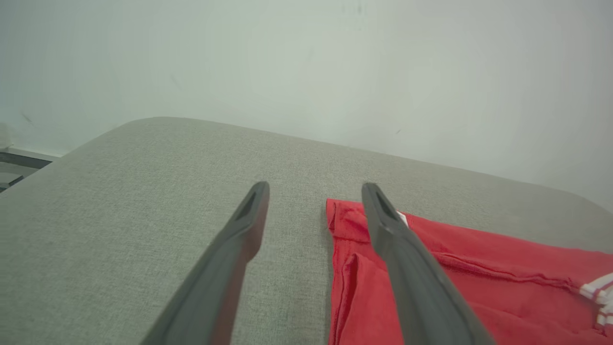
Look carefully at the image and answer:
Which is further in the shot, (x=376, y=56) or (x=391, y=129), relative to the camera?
(x=391, y=129)

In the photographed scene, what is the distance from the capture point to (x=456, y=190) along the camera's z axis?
369 mm

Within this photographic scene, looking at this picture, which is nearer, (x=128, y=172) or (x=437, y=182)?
(x=128, y=172)

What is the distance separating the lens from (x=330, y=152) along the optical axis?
0.404 metres

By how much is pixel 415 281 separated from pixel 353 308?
0.430ft

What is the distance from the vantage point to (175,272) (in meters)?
0.181

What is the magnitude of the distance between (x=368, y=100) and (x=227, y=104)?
36.2 cm

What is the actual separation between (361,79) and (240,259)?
58.2 centimetres

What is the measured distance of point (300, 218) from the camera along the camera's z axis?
248 millimetres

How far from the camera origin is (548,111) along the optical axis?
59.2 centimetres

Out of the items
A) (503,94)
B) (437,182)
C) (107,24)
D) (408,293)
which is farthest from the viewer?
(503,94)

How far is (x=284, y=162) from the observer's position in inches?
13.35

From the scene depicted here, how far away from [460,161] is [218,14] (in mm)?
737

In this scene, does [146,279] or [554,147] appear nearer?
[146,279]

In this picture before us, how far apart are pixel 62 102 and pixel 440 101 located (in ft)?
3.317

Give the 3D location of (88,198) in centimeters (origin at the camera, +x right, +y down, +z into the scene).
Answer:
(-22.8, 1.5, 23.1)

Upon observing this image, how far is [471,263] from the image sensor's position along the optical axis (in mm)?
217

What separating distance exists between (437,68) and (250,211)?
633 mm

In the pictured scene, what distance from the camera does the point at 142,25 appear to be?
0.505 m

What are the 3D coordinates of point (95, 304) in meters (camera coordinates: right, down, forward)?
(-0.150, 0.085, 0.154)

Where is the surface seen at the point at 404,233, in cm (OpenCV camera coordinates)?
(3.2, 1.6, 7.6)

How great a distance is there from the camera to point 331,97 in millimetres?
586

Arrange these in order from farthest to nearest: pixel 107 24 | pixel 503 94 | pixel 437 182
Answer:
pixel 503 94
pixel 107 24
pixel 437 182
